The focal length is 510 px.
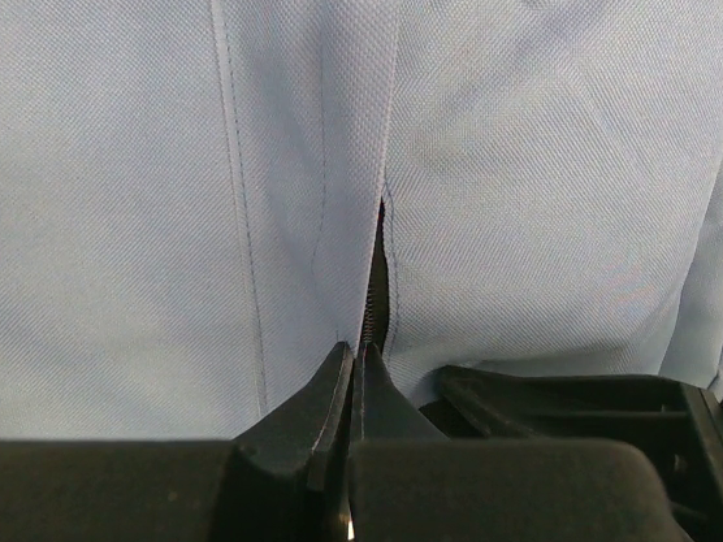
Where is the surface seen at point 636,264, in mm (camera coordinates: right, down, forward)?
(100, -2, 181)

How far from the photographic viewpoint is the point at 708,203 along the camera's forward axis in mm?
194

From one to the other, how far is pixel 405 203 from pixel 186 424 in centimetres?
12.5

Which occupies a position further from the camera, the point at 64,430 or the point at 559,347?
the point at 64,430

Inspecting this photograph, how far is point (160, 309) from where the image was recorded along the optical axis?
0.183 metres

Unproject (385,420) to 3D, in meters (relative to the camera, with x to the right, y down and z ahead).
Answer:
(0.004, 0.026, 0.086)

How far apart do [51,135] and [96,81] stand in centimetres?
2.2

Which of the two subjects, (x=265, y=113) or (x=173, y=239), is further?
(x=173, y=239)

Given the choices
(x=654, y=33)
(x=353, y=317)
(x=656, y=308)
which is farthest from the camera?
(x=656, y=308)

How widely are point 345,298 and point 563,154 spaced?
0.280ft

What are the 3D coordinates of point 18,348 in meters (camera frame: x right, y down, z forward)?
(-0.123, 0.028, 0.185)

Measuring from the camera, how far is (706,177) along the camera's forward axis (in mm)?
185

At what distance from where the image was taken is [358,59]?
0.119 m

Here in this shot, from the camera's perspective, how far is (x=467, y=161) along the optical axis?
15.8cm

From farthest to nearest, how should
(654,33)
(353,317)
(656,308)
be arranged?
(656,308) > (654,33) > (353,317)

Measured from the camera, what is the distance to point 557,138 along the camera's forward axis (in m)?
0.161

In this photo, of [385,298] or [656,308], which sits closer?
[385,298]

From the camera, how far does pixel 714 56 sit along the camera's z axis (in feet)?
0.572

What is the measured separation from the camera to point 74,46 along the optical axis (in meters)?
0.155

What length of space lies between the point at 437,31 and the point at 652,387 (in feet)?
0.422

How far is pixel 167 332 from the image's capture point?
0.188m

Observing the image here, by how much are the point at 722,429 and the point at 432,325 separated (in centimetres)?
8.5
